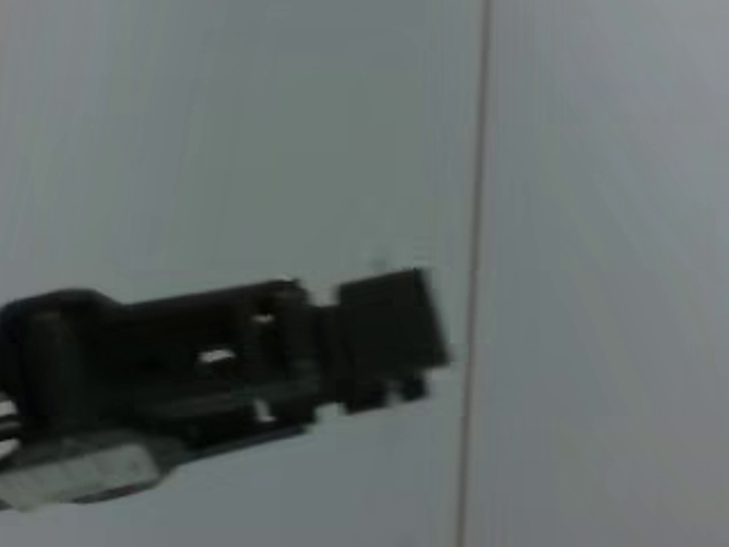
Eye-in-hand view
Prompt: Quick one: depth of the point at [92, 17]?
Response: 850 mm

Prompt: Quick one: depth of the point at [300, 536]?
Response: 669 mm

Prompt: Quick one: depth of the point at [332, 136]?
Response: 708 mm

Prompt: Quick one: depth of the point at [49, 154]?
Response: 853 mm

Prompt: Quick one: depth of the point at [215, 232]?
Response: 747 mm

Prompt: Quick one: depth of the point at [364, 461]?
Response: 653 mm

